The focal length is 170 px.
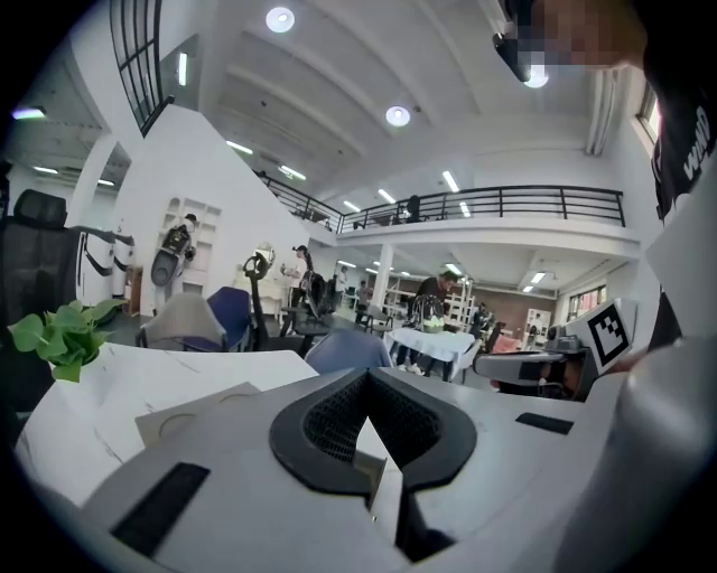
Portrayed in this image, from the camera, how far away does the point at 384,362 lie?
0.787m

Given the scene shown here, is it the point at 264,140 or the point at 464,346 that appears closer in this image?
the point at 464,346

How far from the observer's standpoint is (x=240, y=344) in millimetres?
1151

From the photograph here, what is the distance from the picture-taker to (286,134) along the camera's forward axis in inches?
150.82

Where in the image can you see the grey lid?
(168, 421)

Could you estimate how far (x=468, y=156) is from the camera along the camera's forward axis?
3.412 meters

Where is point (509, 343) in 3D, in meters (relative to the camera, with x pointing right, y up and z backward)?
(3.290, -1.286, -2.961)

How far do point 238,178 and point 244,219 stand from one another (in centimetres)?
78.7

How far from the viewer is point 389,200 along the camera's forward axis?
606.3cm

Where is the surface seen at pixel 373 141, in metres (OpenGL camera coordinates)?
(0.341, 4.105, -3.945)

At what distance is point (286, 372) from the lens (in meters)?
0.470

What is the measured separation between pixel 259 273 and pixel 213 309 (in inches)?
26.94

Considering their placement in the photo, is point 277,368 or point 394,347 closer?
point 277,368

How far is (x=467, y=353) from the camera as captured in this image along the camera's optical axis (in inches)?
47.51

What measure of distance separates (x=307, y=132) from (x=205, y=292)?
4948 mm

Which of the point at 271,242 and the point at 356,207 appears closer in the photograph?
the point at 271,242

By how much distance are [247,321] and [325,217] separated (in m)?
4.623

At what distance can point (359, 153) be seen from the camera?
447.9 cm
